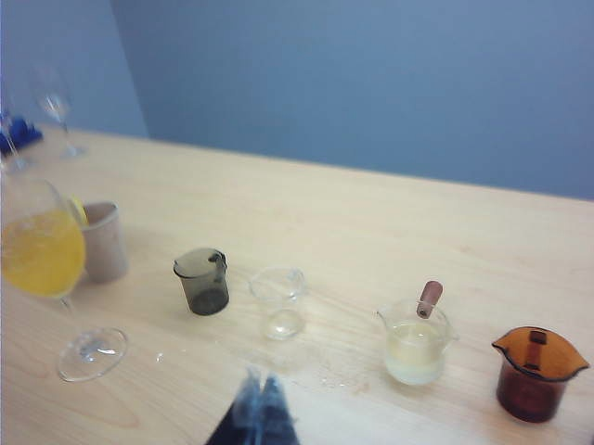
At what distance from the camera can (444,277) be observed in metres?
0.529

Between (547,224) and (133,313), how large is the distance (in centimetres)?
57.4

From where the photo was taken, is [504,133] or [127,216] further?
[504,133]

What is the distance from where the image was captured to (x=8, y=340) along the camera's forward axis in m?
0.503

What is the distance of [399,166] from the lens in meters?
1.909

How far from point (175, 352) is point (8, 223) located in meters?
0.207

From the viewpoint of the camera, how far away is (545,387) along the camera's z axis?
33.7 cm

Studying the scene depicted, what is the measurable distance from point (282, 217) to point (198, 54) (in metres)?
1.814

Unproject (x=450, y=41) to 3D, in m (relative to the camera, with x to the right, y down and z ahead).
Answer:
(0.530, -0.644, 1.517)

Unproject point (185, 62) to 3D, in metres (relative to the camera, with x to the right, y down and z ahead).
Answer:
(-0.630, -0.855, 2.281)

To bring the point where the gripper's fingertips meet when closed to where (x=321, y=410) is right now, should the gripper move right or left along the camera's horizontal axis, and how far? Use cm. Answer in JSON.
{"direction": "right", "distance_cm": 2.7}

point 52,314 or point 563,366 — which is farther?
point 52,314

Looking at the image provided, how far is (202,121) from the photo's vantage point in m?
2.462

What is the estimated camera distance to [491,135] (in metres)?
1.623

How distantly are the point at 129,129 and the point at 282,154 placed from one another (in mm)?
1102

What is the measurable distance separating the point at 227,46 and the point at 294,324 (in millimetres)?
1884

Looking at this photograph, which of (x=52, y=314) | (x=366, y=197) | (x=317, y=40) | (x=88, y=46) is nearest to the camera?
(x=52, y=314)

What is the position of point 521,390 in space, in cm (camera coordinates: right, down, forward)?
(18.1, 14.1, 35.1)

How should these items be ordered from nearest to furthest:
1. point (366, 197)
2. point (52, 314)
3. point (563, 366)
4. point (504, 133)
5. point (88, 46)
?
point (563, 366) → point (52, 314) → point (366, 197) → point (504, 133) → point (88, 46)

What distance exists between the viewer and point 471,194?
2.283 ft

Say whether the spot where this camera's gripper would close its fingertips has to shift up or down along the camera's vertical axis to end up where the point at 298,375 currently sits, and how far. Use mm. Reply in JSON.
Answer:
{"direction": "down", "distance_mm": 118}

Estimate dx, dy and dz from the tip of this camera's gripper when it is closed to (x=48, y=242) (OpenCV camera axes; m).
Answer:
(-0.217, -0.018, 0.282)

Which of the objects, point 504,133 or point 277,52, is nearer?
point 504,133

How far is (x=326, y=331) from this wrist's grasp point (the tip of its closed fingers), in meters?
0.387

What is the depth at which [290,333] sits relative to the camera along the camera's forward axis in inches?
18.62

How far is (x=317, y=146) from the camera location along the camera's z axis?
6.879 ft

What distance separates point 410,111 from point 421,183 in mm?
1096
